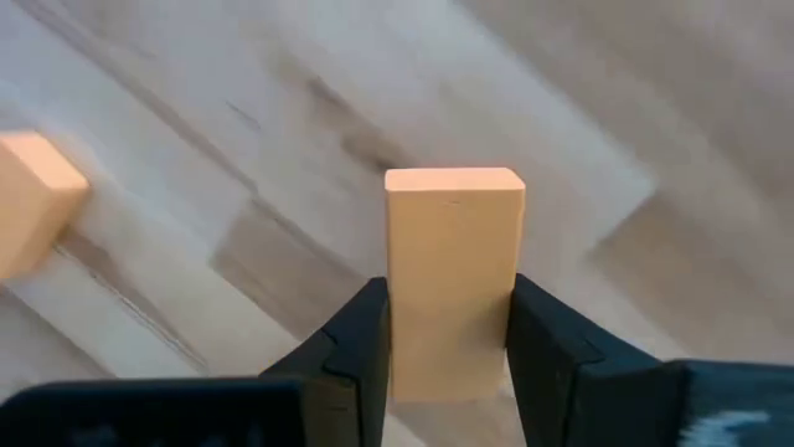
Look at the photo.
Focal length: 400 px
Query: Estimate the orange block at 455,206's real width, not how big it looks in the image.
Result: 2.9 centimetres
Query: Depth estimate for the orange block at 455,206, please.
Result: 8.5 centimetres
